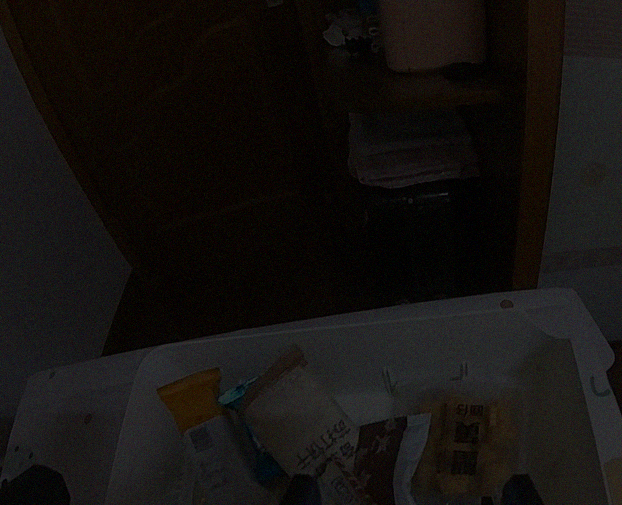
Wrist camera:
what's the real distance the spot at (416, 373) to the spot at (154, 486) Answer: ~22.0 cm
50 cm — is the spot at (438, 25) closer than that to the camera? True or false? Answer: False
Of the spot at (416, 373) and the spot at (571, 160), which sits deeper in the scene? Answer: The spot at (571, 160)
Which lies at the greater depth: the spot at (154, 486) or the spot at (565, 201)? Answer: The spot at (565, 201)
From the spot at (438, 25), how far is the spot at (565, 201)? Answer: ~38.6 cm
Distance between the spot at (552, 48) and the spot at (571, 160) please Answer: ~22.2 cm
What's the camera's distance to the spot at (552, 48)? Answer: ~52.4 cm
